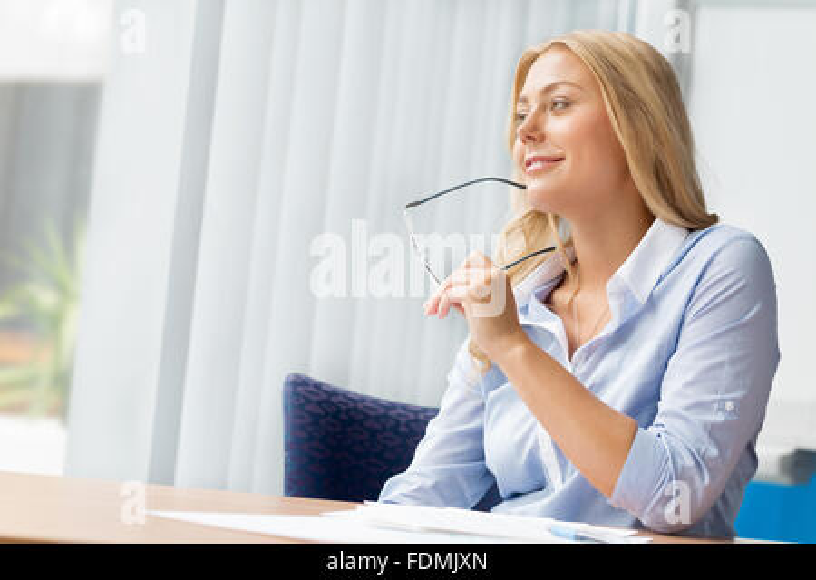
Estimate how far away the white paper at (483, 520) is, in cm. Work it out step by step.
Opposite edges: (353, 512), (650, 540)
Actual size ≈ 25.4 cm
Size in pixels = sqrt((650 - 353)^2 + (540 - 512)^2) = 298 px
Focal length ≈ 1950 px
Distance = focal length * actual size / size in pixels = 1950 * 25.4 / 298 = 166.2 cm
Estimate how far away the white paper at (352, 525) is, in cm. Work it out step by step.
Opposite edges: (151, 514), (514, 542)
Actual size ≈ 29.8 cm
Size in pixels = sqrt((514 - 151)^2 + (542 - 514)^2) = 364 px
Distance = focal length * actual size / size in pixels = 1950 * 29.8 / 364 = 159.6 cm
